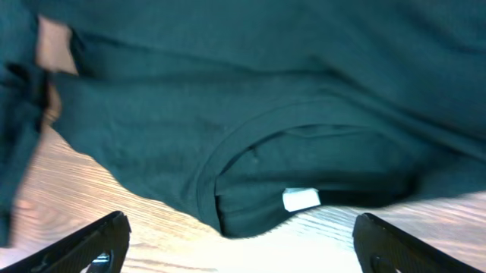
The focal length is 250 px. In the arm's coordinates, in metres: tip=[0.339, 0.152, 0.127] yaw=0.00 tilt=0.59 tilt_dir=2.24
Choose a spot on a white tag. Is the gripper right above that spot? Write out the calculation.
White tag: at (301, 197)
Going straight down, the gripper lands at: (300, 178)
Gap right in the picture ≈ 0.000 m
Gap up in the picture ≈ -0.016 m
Picture right, in the arm's axes = (cos(yaw), sin(yaw)) = (cos(0.00), sin(0.00)) = (1.000, 0.000)
Picture up, in the arm's axes = (-sin(yaw), cos(yaw)) = (0.000, 1.000)
Move = gap right · picture right + gap up · picture up = 0.000 · (1.000, 0.000) + (-0.016) · (0.000, 1.000) = (0.000, -0.016) m
New position = tip + move = (0.339, 0.152) + (0.000, -0.016) = (0.339, 0.136) m
Distance to move = √(0.000² + (-0.016)²) = 0.016 m
Lined up (within 0.02 m)? 0.016 < 0.02, so yes
